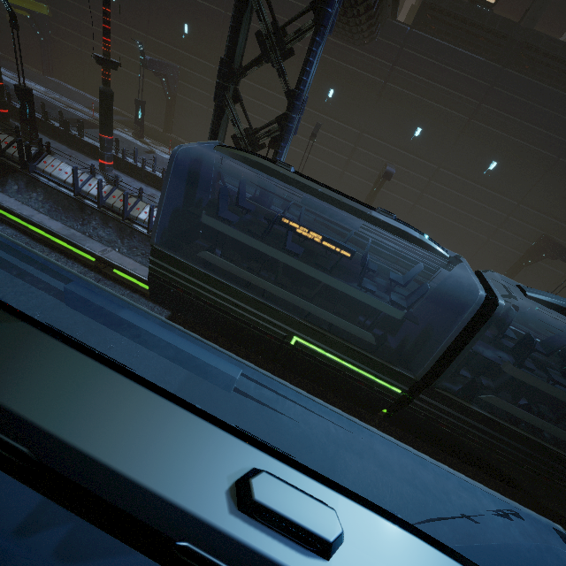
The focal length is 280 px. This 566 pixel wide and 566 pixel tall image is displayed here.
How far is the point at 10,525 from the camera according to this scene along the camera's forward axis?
92.4 inches

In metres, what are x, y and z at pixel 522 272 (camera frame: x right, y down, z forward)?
(18.35, -0.78, 21.70)

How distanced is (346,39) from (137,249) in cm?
1788

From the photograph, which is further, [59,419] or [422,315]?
[422,315]

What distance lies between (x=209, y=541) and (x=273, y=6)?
25819mm

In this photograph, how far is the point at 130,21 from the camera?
21.6m

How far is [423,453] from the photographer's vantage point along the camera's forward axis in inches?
371

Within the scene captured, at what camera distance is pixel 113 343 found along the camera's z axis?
8.60 meters

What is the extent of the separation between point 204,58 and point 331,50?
31.7ft

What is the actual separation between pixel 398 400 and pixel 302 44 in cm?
2246

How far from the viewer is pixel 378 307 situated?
6930 millimetres

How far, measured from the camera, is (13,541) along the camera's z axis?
90.0 inches

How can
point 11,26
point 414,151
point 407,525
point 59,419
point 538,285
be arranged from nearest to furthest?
point 59,419 < point 407,525 < point 11,26 < point 414,151 < point 538,285

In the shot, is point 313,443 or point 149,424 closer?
point 149,424

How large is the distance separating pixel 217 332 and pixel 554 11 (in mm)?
35025

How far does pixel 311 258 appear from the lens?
8352 mm

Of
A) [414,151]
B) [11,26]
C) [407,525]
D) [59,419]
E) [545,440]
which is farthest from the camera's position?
[414,151]

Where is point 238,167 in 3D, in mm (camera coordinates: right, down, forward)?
(-3733, -9647, 23656)

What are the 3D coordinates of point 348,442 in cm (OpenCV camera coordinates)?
(201, 494, 876)

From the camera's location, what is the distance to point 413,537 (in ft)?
4.68

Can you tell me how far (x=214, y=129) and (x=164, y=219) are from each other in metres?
4.86

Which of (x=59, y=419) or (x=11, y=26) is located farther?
(x=11, y=26)

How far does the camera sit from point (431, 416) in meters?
7.75
